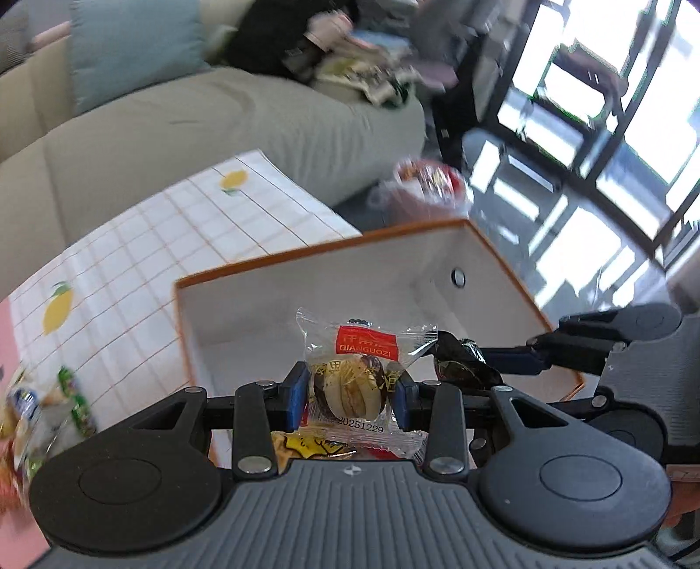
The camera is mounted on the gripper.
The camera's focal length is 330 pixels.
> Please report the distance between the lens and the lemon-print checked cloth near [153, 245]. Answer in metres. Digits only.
0.367
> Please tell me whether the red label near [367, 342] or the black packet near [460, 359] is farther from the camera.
black packet
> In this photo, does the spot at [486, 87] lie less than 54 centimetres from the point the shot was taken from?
no
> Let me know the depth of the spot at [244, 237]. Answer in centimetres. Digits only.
39.9
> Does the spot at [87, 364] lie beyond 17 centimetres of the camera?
yes
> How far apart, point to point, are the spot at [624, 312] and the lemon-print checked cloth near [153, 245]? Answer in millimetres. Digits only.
479
